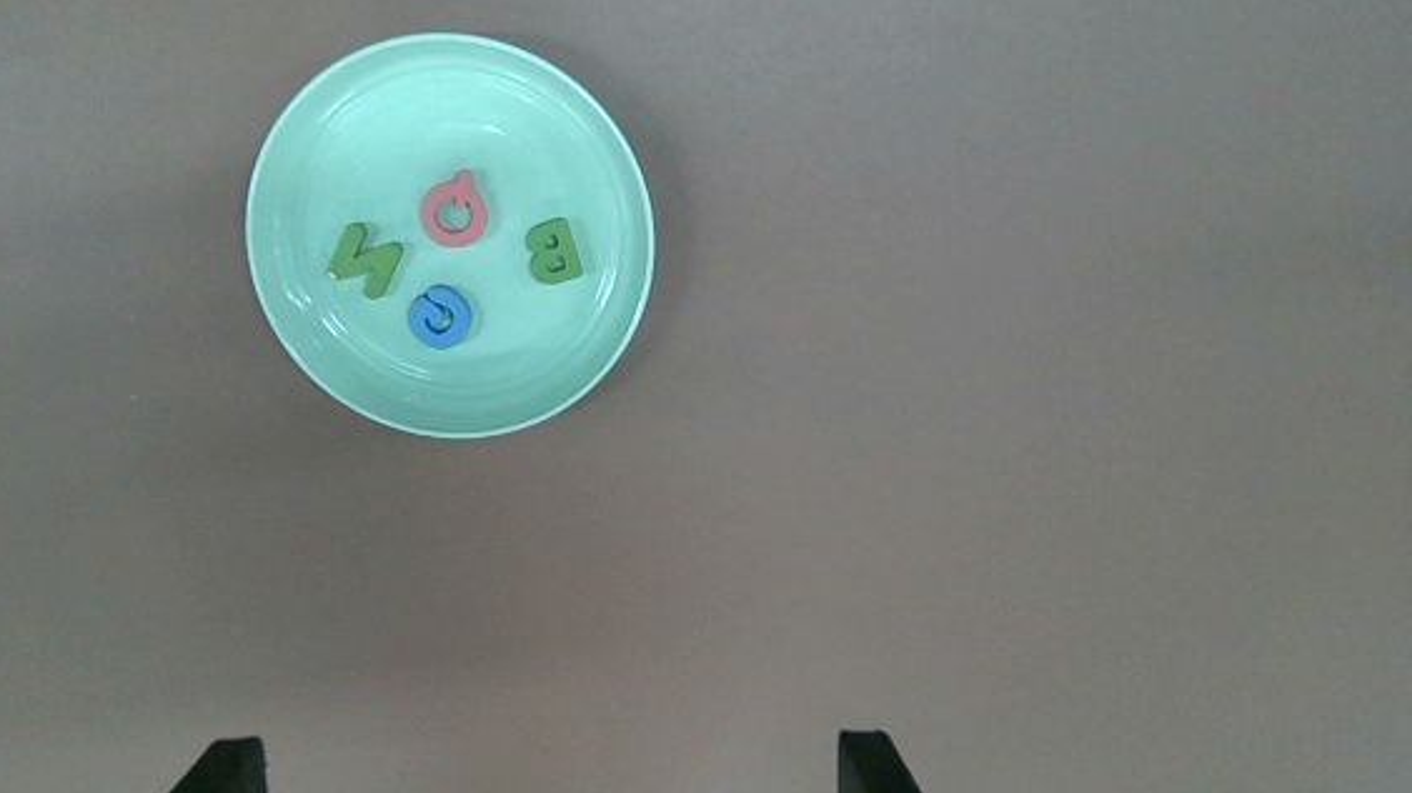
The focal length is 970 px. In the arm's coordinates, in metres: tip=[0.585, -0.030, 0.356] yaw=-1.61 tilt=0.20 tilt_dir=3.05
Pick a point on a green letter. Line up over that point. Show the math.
Green letter: pixel (552, 246)
Going straight down, the gripper lands at: (595, 302)
Error right in the picture ≈ -0.021 m
Error up in the picture ≈ 0.029 m
Picture right, in the arm's axes = (cos(yaw), sin(yaw)) = (cos(-1.61), sin(-1.61)) = (-0.039, -0.999)
Picture up, in the arm's axes = (-sin(yaw), cos(yaw)) = (0.999, -0.039)
Move = error right * picture right + error up * picture up = -0.021 * (-0.039, -0.999) + 0.029 * (0.999, -0.039) = (0.030, 0.020) m
Goal = tip + move = (0.585, -0.030) + (0.030, 0.020) = (0.615, -0.010) m
Length of the move = sqrt(0.030^2 + 0.020^2) = 0.036 m
Lined up to begin with (within 0.02 m)? 0.036 >= 0.02, so no
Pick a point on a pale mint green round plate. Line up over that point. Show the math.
Pale mint green round plate: pixel (379, 151)
Going straight down, the gripper lands at: (595, 302)
Error right in the picture ≈ -0.105 m
Error up in the picture ≈ 0.076 m
Picture right, in the arm's axes = (cos(yaw), sin(yaw)) = (cos(-1.61), sin(-1.61)) = (-0.039, -0.999)
Picture up, in the arm's axes = (-sin(yaw), cos(yaw)) = (0.999, -0.039)
Move = error right * picture right + error up * picture up = -0.105 * (-0.039, -0.999) + 0.076 * (0.999, -0.039) = (0.080, 0.102) m
Goal = tip + move = (0.585, -0.030) + (0.080, 0.102) = (0.665, 0.072) m
Length of the move = sqrt(0.080^2 + 0.102^2) = 0.130 m
Lined up to begin with (within 0.02 m)? 0.130 >= 0.02, so no
